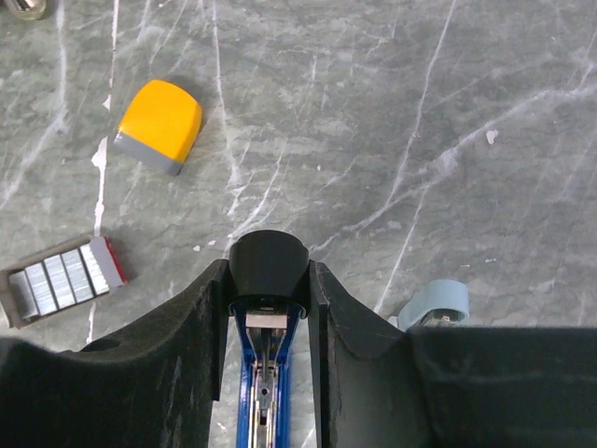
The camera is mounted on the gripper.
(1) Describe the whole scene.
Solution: A black gripper reaches in from the bottom of the view over a grey surface with white marble-like veins. Between its jaws is a black-topped object with a blue and metallic body. A yellow-orange and grey object and a case with pale segments lie to the left, and a pale-blue object sits to the right, partly hidden by the gripper.
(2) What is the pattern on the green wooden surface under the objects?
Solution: It's grey with white marble-like veins, not green wood.
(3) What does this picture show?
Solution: A black gripper is positioned around a black and blue object on a grey marble-patterned surface, with a few other small objects nearby.
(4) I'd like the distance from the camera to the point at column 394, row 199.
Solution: 27.0 cm
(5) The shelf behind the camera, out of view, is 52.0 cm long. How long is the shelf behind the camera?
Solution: 52.0 cm
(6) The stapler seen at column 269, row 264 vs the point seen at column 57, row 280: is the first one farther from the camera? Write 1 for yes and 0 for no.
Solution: 0
